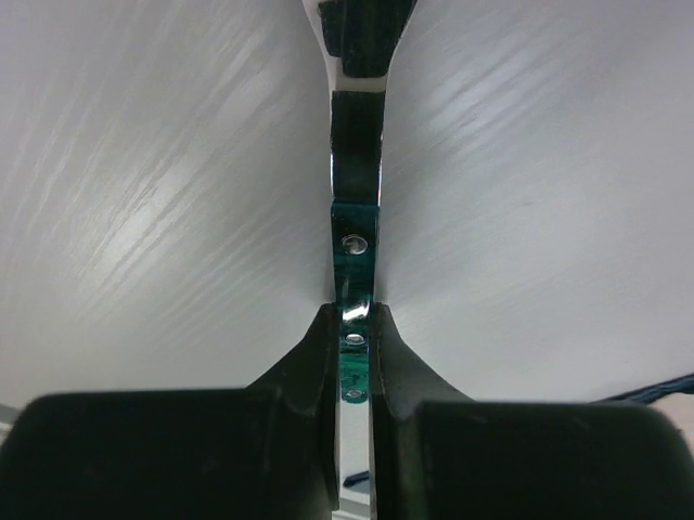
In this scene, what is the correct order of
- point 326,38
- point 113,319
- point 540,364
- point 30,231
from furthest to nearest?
point 540,364, point 113,319, point 30,231, point 326,38

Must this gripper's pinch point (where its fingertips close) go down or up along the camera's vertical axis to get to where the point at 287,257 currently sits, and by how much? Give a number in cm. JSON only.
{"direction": "up", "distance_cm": 2.0}

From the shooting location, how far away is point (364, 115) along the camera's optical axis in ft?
0.300

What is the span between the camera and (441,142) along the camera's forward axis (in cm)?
10.4

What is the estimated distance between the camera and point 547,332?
0.537 ft

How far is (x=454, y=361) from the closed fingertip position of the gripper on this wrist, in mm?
58

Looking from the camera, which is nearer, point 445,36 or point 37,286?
point 445,36

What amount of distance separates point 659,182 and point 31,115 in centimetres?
16.0

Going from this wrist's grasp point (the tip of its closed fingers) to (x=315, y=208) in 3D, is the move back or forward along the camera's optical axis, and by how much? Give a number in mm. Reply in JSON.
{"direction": "back", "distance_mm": 31}

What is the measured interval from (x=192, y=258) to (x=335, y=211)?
0.183 ft

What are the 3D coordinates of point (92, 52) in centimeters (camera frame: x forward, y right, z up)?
(8.9, -5.5, 4.4)

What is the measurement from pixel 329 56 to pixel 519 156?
0.054 metres

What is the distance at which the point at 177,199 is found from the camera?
0.387 ft

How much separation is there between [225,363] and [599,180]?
15.6 centimetres

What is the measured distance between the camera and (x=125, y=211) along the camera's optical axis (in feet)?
0.399

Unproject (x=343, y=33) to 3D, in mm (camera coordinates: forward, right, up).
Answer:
(80, -2, 43)

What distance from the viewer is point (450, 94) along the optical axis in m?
0.094

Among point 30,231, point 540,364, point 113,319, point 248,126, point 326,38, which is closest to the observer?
point 326,38

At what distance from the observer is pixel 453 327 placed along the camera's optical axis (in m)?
0.162

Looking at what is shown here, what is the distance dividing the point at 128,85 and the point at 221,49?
24 millimetres

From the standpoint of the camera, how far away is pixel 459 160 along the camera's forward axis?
0.108 meters

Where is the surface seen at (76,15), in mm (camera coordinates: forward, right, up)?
(84, -55, 49)

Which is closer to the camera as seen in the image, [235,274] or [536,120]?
[536,120]

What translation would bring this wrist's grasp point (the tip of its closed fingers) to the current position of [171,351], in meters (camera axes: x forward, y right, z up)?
(0.028, -0.077, -0.019)

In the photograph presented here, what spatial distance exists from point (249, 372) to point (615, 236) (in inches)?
5.95

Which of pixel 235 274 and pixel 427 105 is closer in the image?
pixel 427 105

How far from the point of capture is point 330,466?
0.095 m
